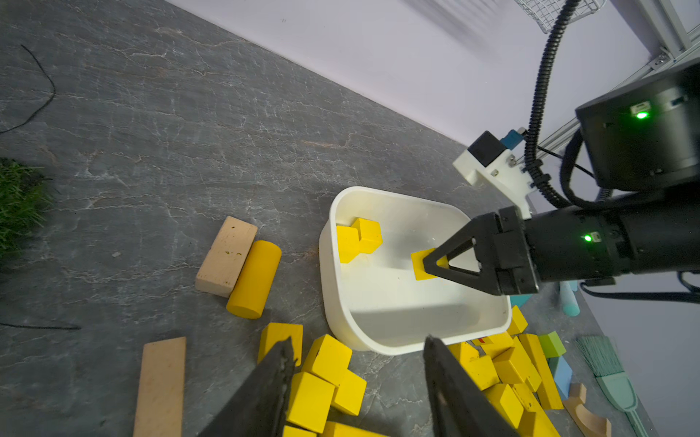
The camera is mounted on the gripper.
- Does the hand's line of travel pass the yellow cylinder at x=254, y=278 at a distance of 5 cm or less? Write 1 for yes and 0 for no.
- 0
- Would the yellow cylinder at x=254, y=278 remain out ahead of the end effector after it moves 20 cm forward? Write 1 for yes and 0 for no.
- 0
